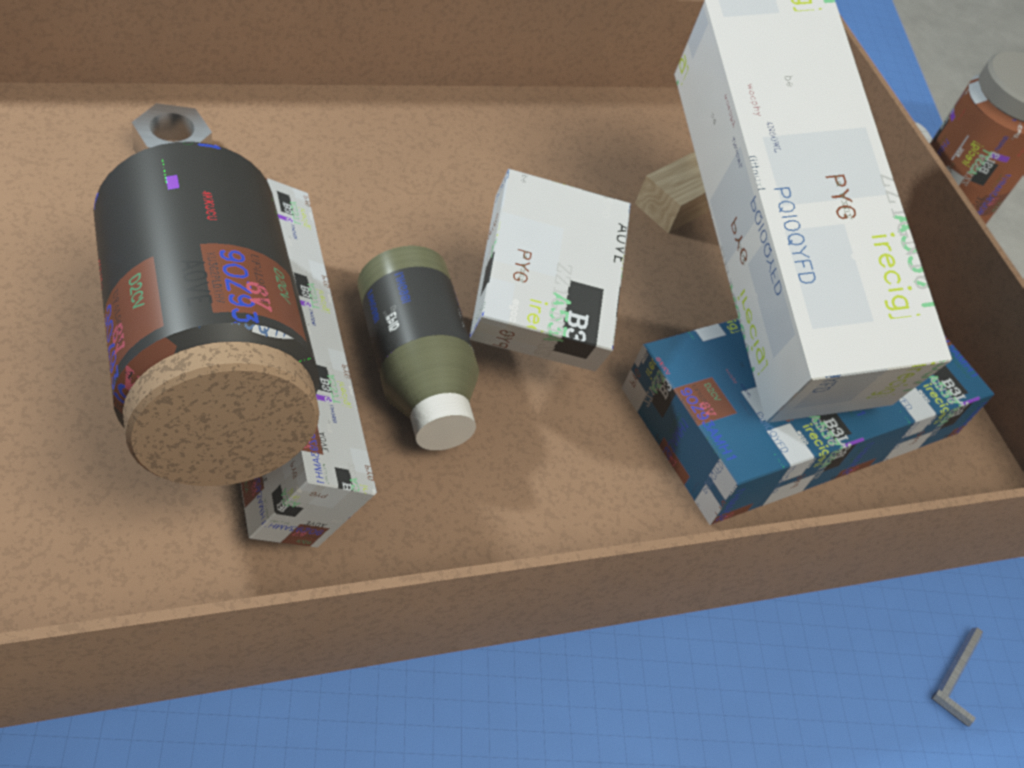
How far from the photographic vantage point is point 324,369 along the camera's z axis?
0.523 metres

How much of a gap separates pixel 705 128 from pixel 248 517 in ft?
1.041

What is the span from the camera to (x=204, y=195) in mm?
473

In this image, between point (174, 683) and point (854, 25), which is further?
point (854, 25)

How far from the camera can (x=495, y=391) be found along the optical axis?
0.602m

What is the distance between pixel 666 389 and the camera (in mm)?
583

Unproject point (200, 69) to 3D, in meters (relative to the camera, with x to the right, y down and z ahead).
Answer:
(-0.193, -0.195, 0.692)

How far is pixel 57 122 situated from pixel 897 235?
1.552 ft

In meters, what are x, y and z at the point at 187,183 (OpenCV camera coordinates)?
(-0.138, -0.085, 0.475)

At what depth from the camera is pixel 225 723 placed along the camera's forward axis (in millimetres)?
467

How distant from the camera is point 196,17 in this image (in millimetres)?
662

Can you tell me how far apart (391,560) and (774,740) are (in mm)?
196

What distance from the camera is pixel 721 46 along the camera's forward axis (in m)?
0.575

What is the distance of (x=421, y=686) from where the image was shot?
49.5cm

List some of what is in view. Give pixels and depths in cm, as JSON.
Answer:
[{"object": "box", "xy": [806, 210], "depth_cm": 54.7}, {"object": "jar", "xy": [202, 317], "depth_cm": 42.6}]

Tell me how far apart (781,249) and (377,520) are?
23.4cm

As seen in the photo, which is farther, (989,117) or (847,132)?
(989,117)

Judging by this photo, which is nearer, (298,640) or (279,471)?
(298,640)
